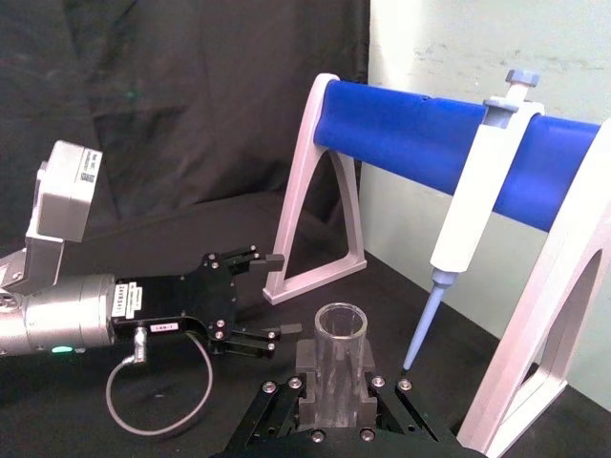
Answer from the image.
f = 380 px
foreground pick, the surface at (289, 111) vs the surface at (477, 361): the surface at (477, 361)
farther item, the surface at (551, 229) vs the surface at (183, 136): the surface at (183, 136)
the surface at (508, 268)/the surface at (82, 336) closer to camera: the surface at (82, 336)
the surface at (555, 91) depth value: 59.1 centimetres
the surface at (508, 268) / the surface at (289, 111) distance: 54.2 centimetres
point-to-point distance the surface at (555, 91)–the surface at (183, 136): 62.8 centimetres
